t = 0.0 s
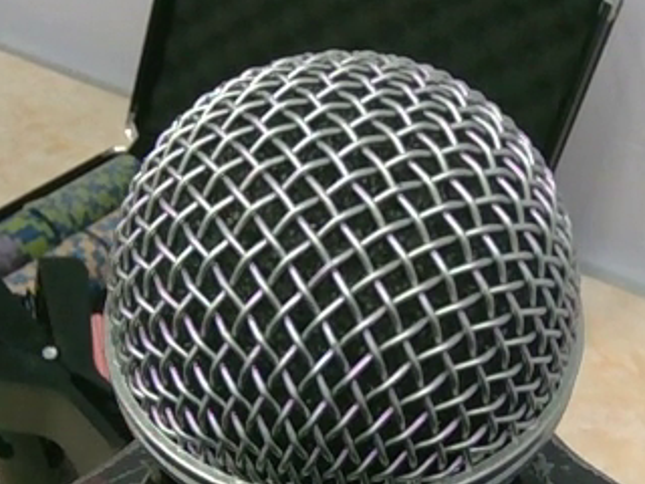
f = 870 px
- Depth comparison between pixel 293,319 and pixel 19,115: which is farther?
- Pixel 19,115
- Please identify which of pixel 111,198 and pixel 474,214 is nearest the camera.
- Pixel 474,214
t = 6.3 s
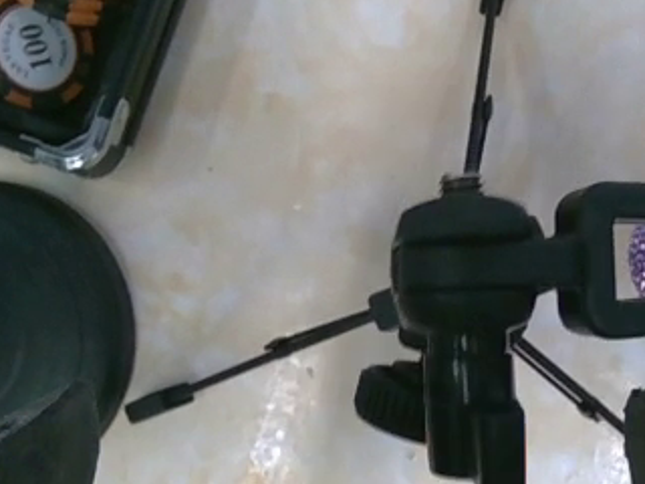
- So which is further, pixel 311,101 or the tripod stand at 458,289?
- Pixel 311,101
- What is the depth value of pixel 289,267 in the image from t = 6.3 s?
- Approx. 30.1 centimetres
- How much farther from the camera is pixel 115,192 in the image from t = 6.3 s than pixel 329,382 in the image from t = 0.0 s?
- 23.1 centimetres
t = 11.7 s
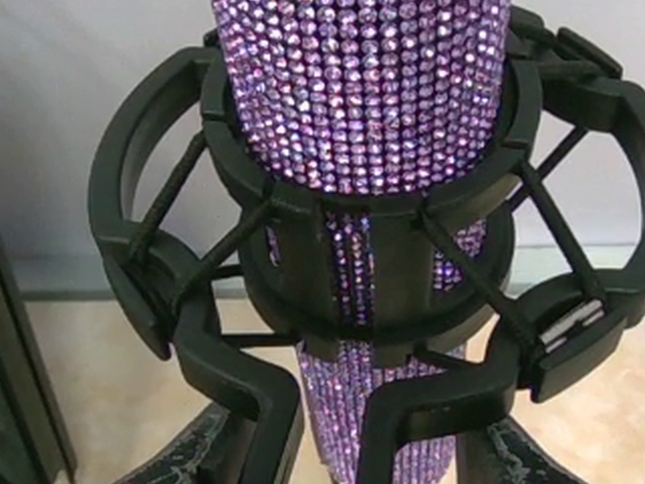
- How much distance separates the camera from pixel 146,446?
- Approx. 41.8 centimetres
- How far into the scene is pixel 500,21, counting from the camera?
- Approx. 11.3 centimetres
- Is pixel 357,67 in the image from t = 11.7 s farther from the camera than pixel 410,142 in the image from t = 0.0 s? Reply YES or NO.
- YES
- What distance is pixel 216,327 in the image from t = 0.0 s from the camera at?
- Approx. 8.3 centimetres
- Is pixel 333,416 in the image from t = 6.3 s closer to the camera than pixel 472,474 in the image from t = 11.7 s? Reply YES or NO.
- NO
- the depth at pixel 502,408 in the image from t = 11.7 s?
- Approx. 12.3 centimetres
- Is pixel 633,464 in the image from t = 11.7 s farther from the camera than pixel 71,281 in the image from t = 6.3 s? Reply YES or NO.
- YES
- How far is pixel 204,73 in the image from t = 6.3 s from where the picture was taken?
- Approx. 31.0 centimetres
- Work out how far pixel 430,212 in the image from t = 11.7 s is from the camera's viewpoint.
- Approx. 12.3 centimetres
